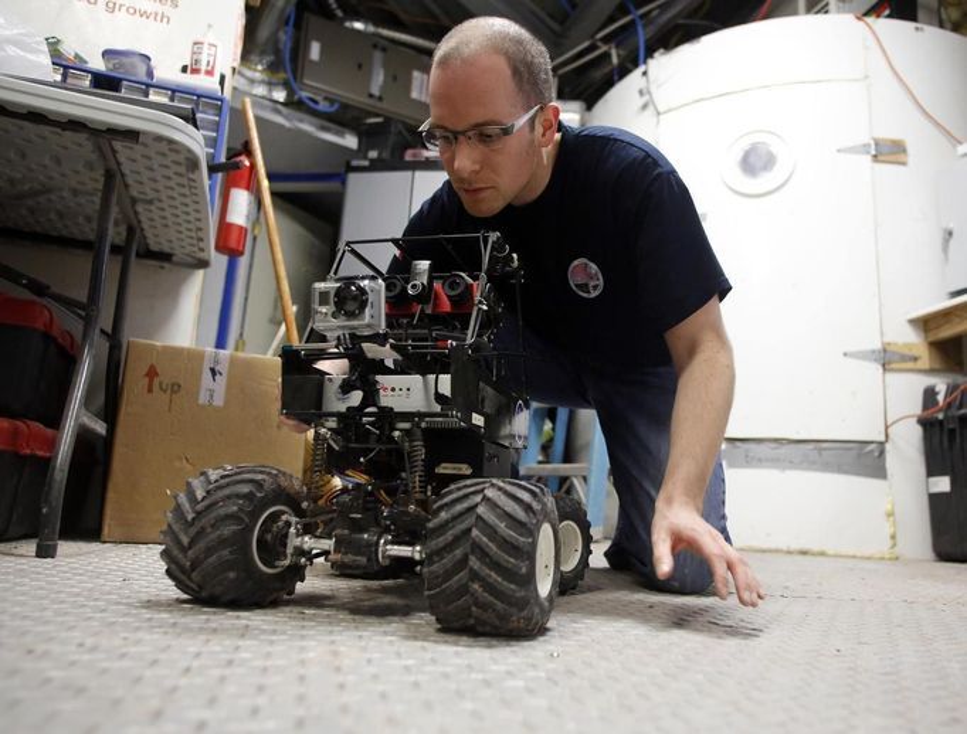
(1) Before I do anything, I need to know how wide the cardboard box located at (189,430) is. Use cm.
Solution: Looks like 56.1 cm.
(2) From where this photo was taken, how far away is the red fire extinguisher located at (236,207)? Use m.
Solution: Somewhere near 2.944 m.
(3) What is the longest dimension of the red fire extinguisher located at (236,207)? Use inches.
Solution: I'd put the red fire extinguisher located at (236,207) at 13.0 in.
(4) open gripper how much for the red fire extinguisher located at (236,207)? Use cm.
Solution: Roughly 10.0 cm.
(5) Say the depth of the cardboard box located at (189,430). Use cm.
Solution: Roughly 242.8 cm.
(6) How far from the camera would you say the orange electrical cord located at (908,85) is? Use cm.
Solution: Estimated at 340.2 cm.
